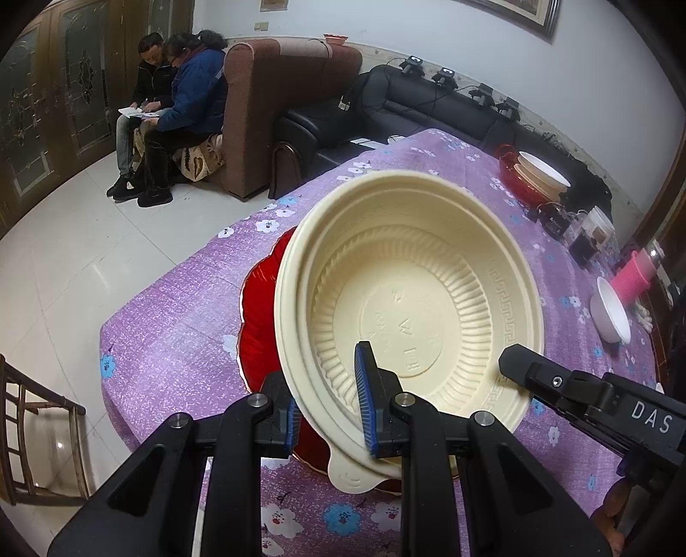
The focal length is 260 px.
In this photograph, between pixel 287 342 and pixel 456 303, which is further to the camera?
pixel 456 303

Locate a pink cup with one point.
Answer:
[634,279]

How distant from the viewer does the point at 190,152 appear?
1.306m

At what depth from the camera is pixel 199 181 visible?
1520 millimetres

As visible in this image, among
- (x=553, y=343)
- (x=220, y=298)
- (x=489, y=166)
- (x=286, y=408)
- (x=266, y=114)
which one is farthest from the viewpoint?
(x=266, y=114)

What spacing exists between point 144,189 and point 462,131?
77.38 inches

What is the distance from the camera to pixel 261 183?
4.739ft

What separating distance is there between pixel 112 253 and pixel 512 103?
96.32 inches

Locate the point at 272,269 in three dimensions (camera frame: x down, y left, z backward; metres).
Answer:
(-0.007, 0.037, -0.168)

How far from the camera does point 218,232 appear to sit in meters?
1.277

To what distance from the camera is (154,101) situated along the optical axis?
3.981ft

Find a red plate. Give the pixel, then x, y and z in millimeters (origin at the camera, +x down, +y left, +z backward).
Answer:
(519, 184), at (-210, -413, -438)

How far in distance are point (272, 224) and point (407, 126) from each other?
4.596 ft

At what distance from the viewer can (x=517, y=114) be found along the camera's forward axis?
41.44 inches

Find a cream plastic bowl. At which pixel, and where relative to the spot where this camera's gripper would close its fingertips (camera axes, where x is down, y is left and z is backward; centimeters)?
(411, 274), offset (-3.9, -4.9, -2.3)

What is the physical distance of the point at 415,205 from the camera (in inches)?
5.27

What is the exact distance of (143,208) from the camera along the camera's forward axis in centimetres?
130.5

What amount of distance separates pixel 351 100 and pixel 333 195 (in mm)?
1649

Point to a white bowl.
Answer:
(608, 315)

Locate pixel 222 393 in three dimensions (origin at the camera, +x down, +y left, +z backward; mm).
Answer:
(69, 66, -143)

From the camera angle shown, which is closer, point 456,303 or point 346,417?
point 346,417

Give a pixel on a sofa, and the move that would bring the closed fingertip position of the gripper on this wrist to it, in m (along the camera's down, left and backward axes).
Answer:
(248,121), offset (-0.803, 0.393, -0.937)
